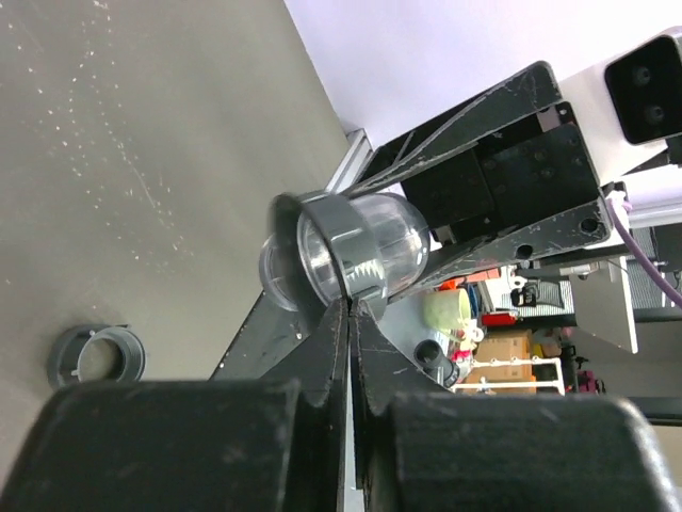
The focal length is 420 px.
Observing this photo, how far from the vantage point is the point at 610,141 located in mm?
211

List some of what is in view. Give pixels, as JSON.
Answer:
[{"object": "loose grey ring nut", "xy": [96, 355]}]

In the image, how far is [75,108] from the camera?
12.84 inches

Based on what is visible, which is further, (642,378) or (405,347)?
(642,378)

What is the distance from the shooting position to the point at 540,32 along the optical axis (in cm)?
59.5

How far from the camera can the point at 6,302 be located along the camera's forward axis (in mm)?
270

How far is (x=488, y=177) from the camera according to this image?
234 millimetres

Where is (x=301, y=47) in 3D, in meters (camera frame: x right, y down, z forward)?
(-0.071, -0.327, 0.647)

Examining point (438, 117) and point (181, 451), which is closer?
point (181, 451)

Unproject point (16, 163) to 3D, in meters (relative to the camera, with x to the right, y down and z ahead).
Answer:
(-0.229, -0.064, 0.285)

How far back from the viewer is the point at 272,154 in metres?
0.545

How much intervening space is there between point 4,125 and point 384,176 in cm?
27.2

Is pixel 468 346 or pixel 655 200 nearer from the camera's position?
pixel 655 200

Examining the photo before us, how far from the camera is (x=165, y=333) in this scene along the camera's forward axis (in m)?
0.371

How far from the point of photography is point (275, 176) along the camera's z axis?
0.546 m

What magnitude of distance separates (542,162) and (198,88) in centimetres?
37.3

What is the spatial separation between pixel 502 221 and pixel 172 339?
0.299 m

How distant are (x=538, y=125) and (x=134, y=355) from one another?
1.042ft
